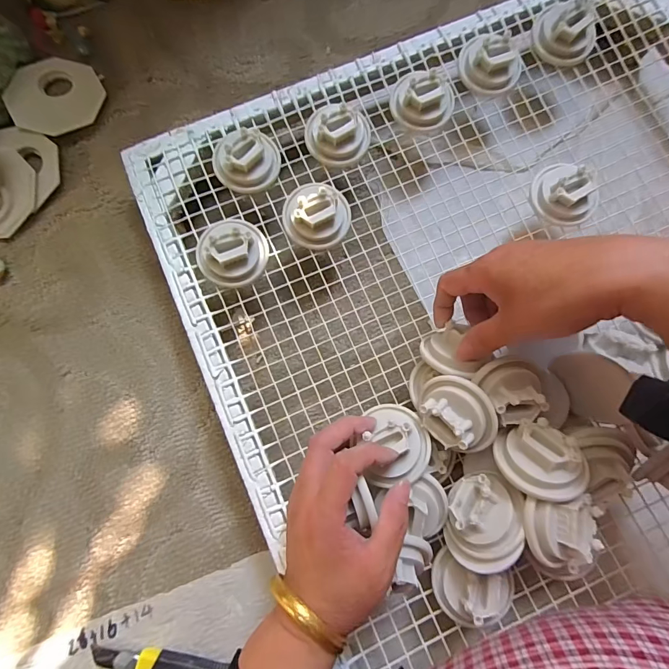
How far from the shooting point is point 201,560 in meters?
0.370

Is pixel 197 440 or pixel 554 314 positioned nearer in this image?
pixel 554 314

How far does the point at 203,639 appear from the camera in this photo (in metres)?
0.361

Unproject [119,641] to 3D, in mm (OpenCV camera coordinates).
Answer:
(-201, 287, 361)

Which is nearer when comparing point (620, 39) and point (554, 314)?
point (554, 314)

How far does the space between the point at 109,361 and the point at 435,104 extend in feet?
1.388

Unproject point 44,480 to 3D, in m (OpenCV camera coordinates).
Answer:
(-0.290, 0.146, 0.383)

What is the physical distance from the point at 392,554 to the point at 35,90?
0.598 m

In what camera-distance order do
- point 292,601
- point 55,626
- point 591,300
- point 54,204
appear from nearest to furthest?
point 591,300 → point 292,601 → point 55,626 → point 54,204

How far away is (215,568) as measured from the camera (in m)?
0.369

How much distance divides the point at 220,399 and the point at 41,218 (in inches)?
12.05

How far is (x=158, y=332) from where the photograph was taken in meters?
0.404

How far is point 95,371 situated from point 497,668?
0.422 metres

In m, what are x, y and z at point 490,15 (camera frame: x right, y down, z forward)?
(0.165, -0.337, 0.395)

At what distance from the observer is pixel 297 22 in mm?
462

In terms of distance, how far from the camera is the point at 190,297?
0.349 metres

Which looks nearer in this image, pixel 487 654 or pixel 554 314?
pixel 554 314

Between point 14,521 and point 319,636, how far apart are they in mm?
328

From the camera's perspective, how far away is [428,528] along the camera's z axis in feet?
0.981

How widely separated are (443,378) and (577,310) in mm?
111

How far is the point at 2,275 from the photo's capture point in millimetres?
410

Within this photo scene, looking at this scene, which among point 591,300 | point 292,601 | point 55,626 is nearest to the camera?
point 591,300

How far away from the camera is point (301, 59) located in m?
0.458
